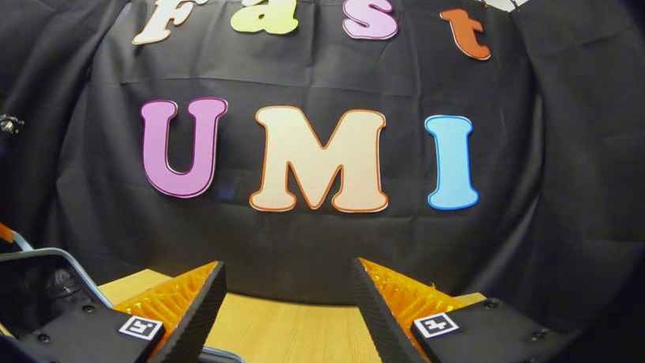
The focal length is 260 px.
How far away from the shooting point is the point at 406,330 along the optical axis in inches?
3.34

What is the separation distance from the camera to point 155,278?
2.184 feet

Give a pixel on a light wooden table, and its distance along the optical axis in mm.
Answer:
(299, 344), 519 mm

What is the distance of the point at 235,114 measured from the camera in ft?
2.271

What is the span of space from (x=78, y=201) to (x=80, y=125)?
336 mm

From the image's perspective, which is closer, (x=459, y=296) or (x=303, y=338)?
(x=303, y=338)

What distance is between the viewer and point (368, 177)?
73.3cm

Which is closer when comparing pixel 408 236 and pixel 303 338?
pixel 303 338

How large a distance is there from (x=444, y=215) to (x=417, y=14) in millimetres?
878

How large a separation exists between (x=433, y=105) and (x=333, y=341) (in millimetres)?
856

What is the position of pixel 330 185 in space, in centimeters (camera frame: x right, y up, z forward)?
(2.4, -1.2, 72.1)

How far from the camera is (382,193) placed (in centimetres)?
73.6

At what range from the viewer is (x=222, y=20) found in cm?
71.8

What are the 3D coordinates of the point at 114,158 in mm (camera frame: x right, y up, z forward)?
(-701, 66, 646)

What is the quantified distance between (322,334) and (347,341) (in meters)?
0.070

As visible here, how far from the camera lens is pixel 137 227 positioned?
2.188 feet

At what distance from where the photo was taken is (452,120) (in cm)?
76.0

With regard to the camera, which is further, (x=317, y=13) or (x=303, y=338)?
(x=317, y=13)
